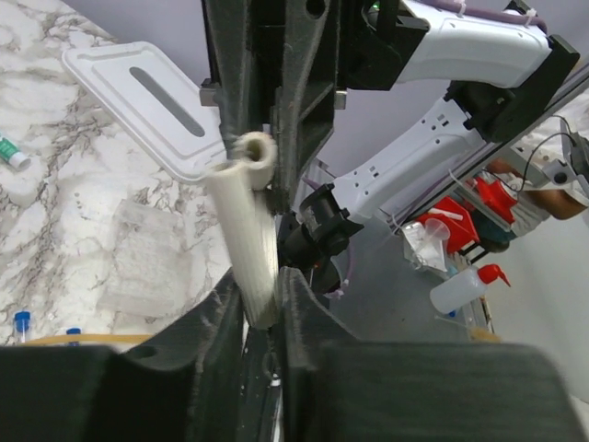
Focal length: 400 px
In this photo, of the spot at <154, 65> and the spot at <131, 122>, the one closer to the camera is the spot at <131, 122>.
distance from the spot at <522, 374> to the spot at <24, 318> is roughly 0.44m
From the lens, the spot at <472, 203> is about 1.42m away.
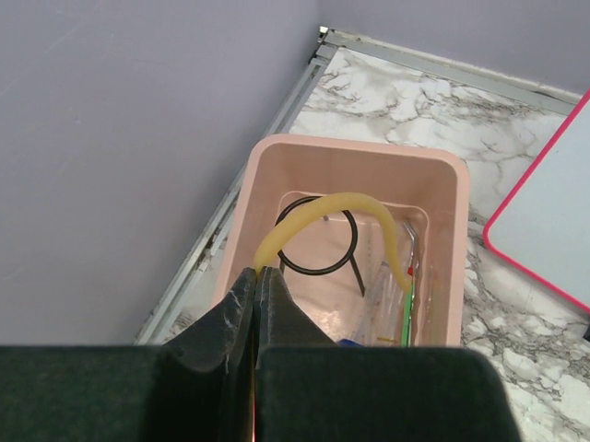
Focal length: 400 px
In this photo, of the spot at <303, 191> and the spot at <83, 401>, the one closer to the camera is the spot at <83, 401>.
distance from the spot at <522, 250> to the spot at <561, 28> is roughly 0.27m
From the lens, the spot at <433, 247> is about 0.44m away.
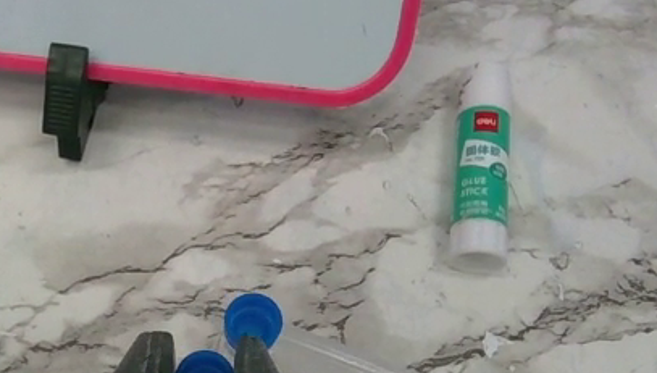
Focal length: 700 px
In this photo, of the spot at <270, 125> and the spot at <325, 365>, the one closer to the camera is the spot at <325, 365>.
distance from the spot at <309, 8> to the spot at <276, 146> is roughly 0.06m
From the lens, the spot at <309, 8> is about 0.24m away.
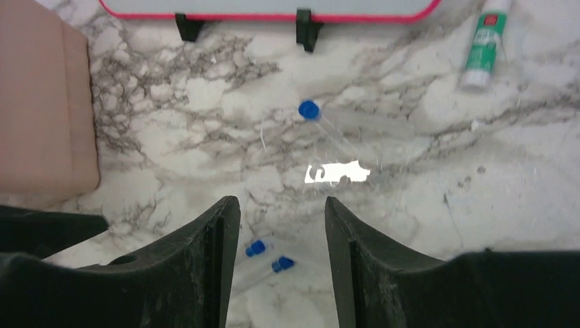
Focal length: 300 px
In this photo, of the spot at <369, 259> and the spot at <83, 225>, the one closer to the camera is the spot at <369, 259>.
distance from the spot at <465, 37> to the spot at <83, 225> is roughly 0.33m
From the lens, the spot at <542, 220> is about 0.22m away.
